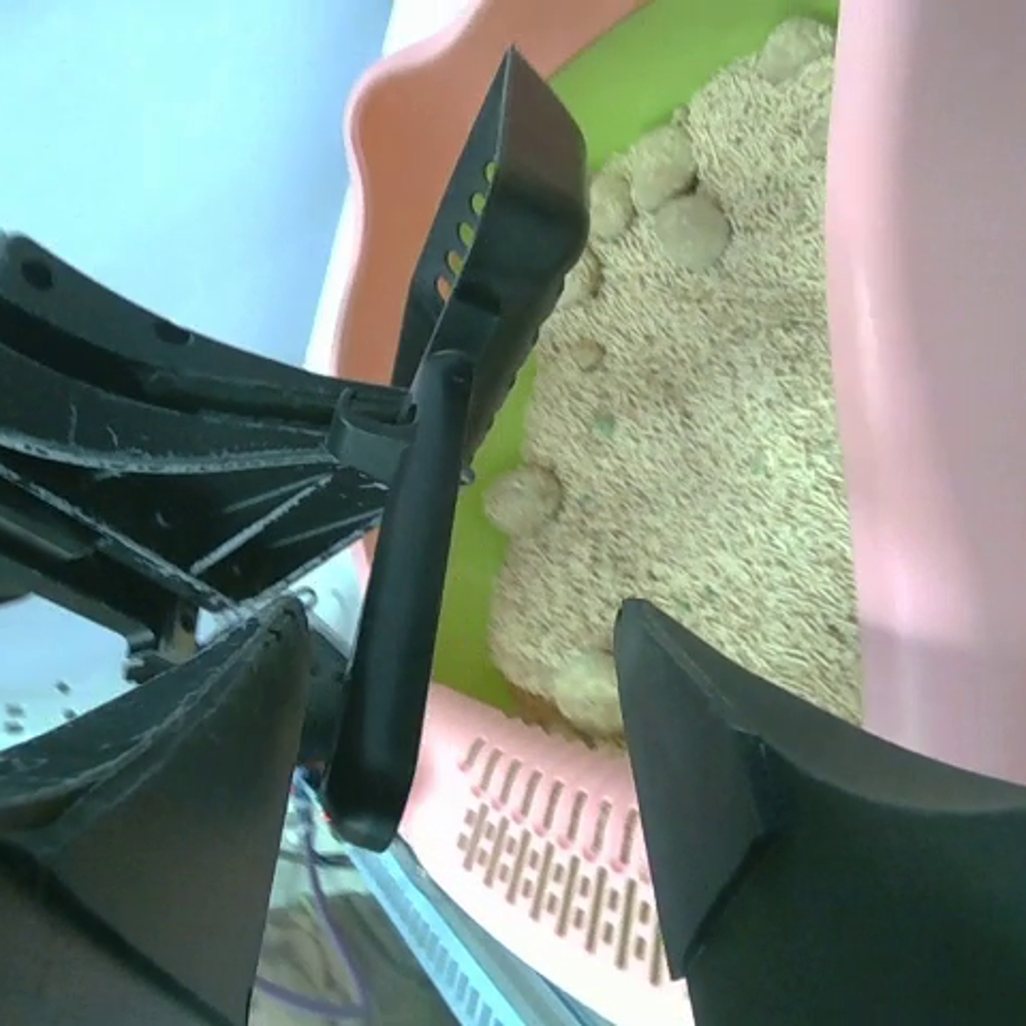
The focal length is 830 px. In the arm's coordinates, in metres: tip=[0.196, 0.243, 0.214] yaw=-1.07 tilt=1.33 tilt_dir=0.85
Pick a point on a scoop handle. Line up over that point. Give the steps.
Scoop handle: pixel (400, 620)
Spot straight below the gripper: (463, 617)
Gap right in the picture: about -0.001 m
Gap up in the picture: about -0.002 m
Picture right, in the arm's axes = (cos(yaw), sin(yaw)) = (cos(-1.07), sin(-1.07)) = (0.480, -0.877)
Picture up, in the arm's axes = (-sin(yaw), cos(yaw)) = (0.877, 0.480)
Move = gap right * picture right + gap up * picture up = -0.001 * (0.480, -0.877) + (-0.002) * (0.877, 0.480) = (-0.002, 0.000) m
New position = tip + move = (0.196, 0.243) + (-0.002, 0.000) = (0.194, 0.243) m
Length of the move = sqrt((-0.002)^2 + 0.000^2) = 0.002 m
Lined up before the move (within 0.02 m)? 0.002 < 0.02, so yes
